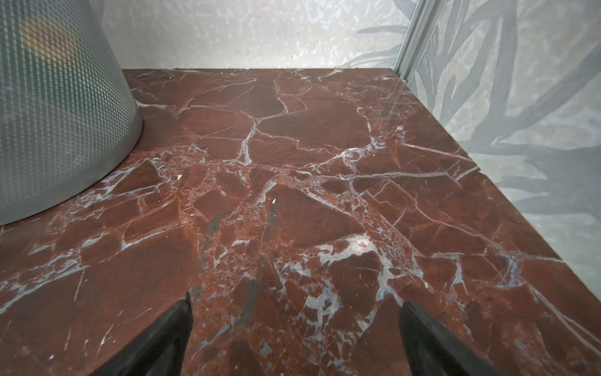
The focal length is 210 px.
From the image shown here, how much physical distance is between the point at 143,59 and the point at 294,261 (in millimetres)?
440

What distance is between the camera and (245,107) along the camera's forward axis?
302mm

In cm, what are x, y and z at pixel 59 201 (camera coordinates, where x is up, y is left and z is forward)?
(-0.9, 20.9, 18.8)

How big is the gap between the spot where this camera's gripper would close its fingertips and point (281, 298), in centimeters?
6.5

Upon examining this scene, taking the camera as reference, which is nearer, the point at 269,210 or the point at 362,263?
the point at 362,263

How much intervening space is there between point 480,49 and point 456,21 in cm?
7.0

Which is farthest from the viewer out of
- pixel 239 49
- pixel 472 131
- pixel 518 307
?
pixel 239 49

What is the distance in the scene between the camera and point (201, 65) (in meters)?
0.401

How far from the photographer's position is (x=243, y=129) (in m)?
0.272

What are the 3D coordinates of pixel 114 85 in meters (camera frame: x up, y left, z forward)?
(0.098, 0.179, 0.212)

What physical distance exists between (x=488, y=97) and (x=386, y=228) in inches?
10.40

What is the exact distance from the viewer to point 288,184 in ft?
0.724

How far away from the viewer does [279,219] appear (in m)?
0.195

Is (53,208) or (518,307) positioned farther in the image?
(53,208)

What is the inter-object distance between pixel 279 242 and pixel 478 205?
0.207 metres

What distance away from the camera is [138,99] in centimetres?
30.2

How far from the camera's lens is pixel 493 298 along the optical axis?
163mm

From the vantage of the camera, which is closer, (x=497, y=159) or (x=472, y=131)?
(x=497, y=159)

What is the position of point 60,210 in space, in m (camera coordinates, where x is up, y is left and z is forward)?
(-0.017, 0.208, 0.189)

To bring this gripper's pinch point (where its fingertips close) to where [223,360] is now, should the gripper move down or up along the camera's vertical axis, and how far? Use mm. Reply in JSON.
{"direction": "down", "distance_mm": 49}

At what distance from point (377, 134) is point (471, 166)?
0.113 m

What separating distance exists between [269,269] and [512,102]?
0.355m

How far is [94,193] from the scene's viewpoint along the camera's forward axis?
0.201 meters

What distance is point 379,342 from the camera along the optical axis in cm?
14.2

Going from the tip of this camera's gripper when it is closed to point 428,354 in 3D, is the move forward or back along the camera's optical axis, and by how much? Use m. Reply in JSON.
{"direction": "back", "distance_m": 0.020}

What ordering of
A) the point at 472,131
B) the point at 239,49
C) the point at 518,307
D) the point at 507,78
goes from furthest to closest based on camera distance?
the point at 239,49 > the point at 472,131 > the point at 507,78 > the point at 518,307

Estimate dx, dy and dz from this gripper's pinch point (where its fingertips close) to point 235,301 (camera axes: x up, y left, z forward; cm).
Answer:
(-2.5, 4.0, 5.8)
